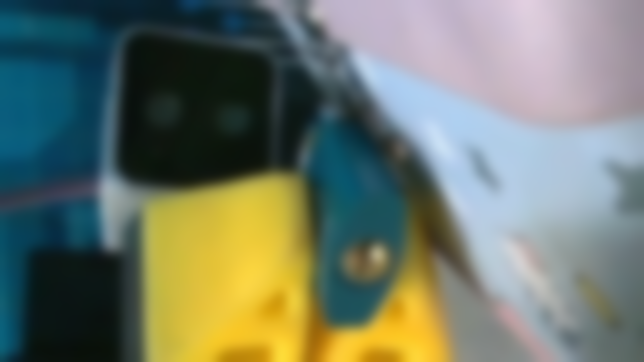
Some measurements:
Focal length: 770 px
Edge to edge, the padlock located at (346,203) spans 0.014m.
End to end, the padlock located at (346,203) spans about 0.032m.
